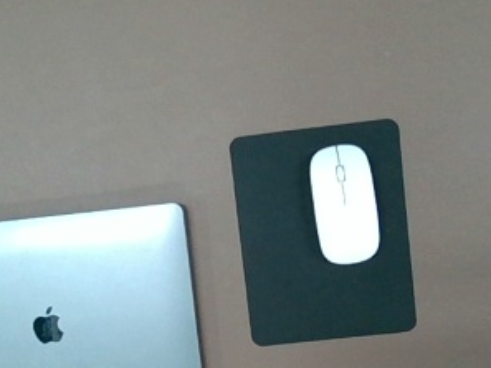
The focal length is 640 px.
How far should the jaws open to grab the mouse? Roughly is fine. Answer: roughly 6 centimeters
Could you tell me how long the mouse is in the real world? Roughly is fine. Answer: It measures roughly 11 centimeters.
